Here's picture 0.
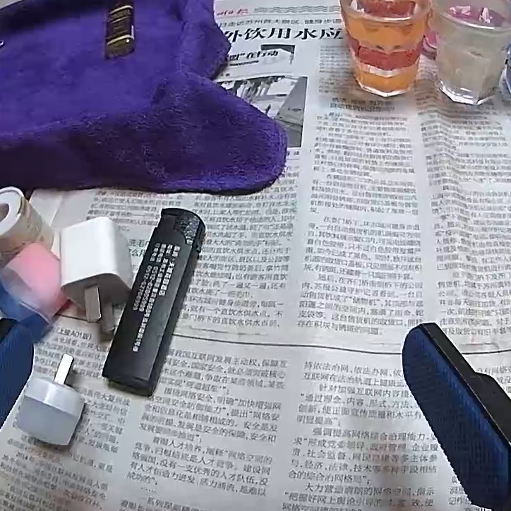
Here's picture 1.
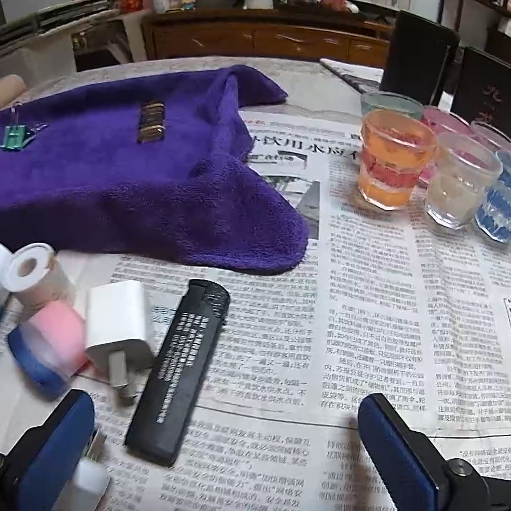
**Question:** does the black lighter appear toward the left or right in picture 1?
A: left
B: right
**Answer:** A

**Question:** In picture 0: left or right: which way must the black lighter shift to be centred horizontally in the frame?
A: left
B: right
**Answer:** B

